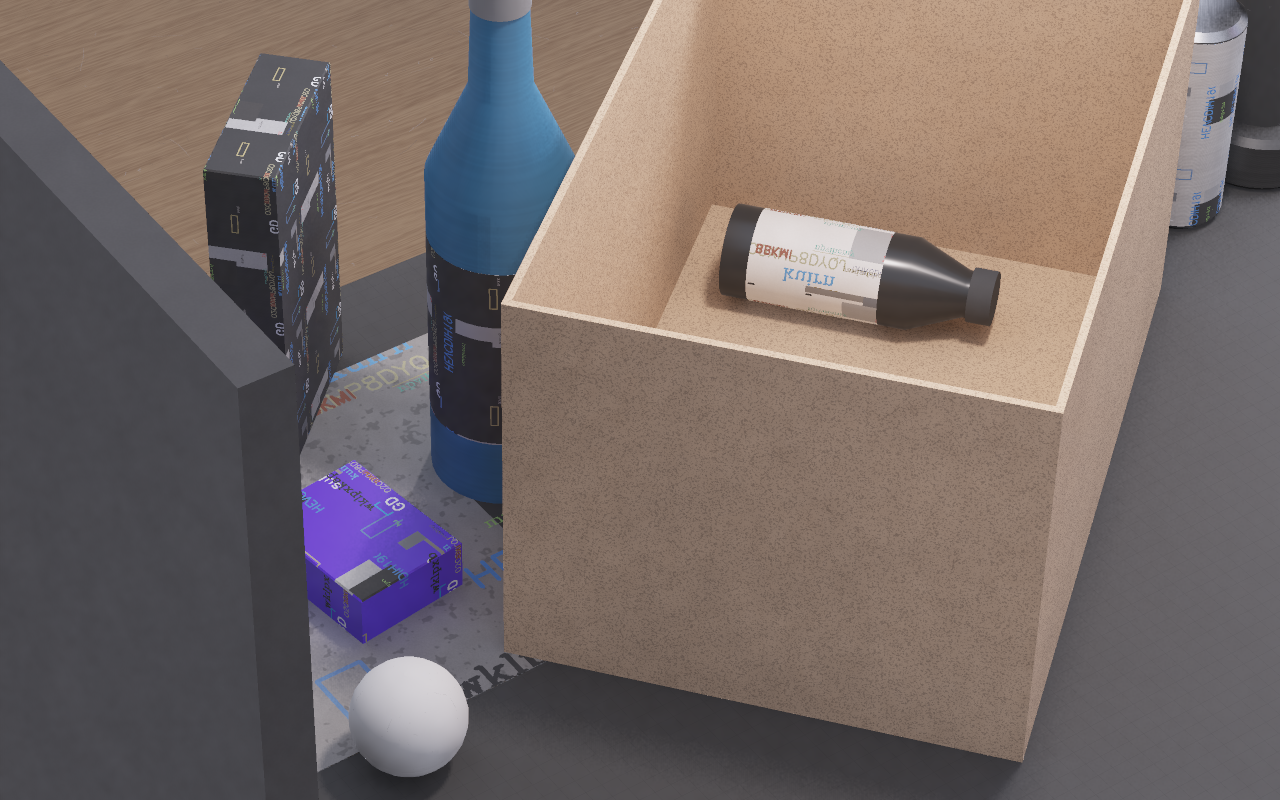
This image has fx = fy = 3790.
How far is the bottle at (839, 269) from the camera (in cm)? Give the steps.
Physical span ≈ 15.0 cm
Opposite edges: (722, 247), (997, 299)
Span in the image = √((997 - 722)² + (299 - 247)²) = 280 px
Distance from the camera = focal length · physical span / span in the image = 3790 · 15.0 / 280 = 203.0 cm
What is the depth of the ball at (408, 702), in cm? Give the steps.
Physical span ≈ 5.6 cm
Opposite edges: (408, 657), (408, 776)
Span in the image = 776 - 657 = 119 px
Distance from the camera = focal length · physical span / span in the image = 3790 · 5.6 / 119 = 178.4 cm
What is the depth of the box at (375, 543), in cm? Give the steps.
Physical span ≈ 7.0 cm
Opposite edges: (323, 610), (408, 503)
Span in the image = √((408 - 323)² + (610 - 503)²) = 137 px
Distance from the camera = focal length · physical span / span in the image = 3790 · 7.0 / 137 = 193.6 cm
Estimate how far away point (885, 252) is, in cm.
202.6
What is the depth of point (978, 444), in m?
1.694
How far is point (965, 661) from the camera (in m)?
1.780
